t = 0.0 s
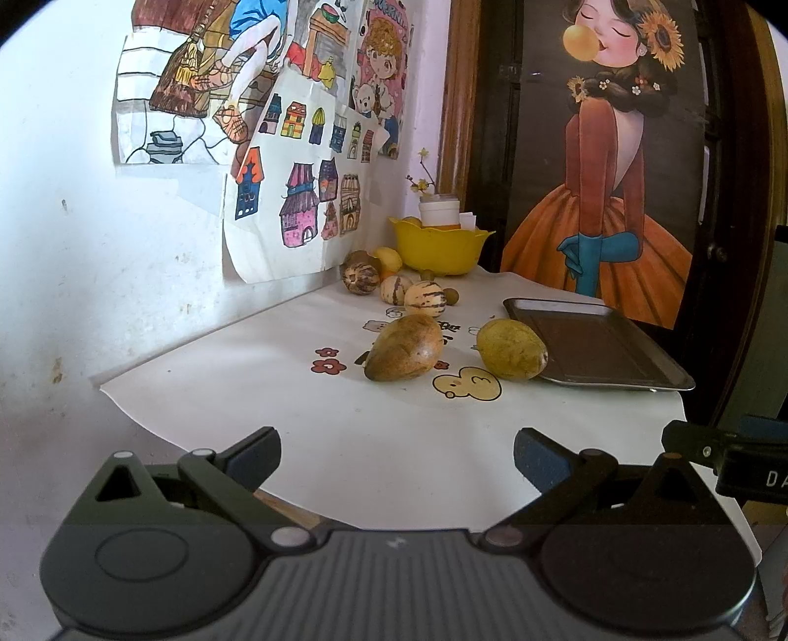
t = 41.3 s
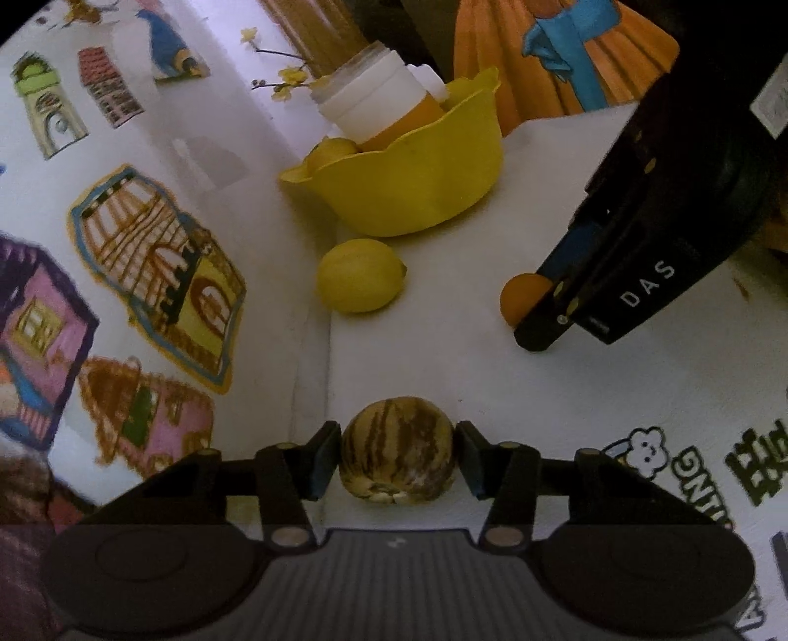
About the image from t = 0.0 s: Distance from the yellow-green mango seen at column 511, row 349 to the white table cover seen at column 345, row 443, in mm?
Approx. 169 millimetres
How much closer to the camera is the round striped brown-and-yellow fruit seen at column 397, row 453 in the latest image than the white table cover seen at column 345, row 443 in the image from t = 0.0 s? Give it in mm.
99 millimetres
